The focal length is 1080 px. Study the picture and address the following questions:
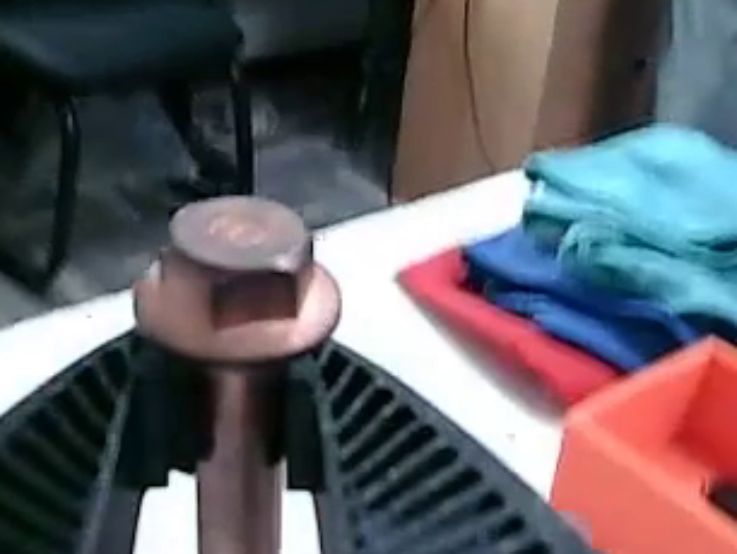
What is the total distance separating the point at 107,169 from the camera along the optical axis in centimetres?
214.4

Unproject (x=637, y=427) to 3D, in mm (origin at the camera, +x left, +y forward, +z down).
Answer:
(-115, 488, 64)

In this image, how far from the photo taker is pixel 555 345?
21.11 inches

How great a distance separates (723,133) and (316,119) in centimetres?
103.6

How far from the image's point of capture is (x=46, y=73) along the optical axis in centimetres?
161.4

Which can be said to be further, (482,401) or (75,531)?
(482,401)

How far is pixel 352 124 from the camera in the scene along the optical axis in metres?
2.507

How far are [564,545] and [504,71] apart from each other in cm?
187.3

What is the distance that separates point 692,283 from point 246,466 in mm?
426

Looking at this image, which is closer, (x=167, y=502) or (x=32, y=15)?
(x=167, y=502)

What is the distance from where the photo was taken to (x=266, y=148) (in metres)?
2.330

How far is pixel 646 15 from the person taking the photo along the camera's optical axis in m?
1.959

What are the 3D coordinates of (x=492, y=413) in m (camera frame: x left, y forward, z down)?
(-0.058, 0.529, 0.063)

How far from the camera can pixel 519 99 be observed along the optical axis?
190.8 centimetres

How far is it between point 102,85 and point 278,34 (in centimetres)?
98.9

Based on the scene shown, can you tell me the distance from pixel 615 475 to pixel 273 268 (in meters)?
0.347

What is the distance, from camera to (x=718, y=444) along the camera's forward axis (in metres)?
0.513

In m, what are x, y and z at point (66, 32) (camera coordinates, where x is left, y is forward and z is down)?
(0.478, 1.664, -0.385)

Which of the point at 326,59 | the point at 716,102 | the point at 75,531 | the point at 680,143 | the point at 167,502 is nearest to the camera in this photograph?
the point at 75,531

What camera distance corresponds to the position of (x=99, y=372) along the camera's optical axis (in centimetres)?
11.9

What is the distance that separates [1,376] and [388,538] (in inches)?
17.89

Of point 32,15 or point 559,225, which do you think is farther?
point 32,15

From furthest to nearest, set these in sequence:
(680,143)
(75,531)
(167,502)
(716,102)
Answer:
(716,102)
(680,143)
(167,502)
(75,531)
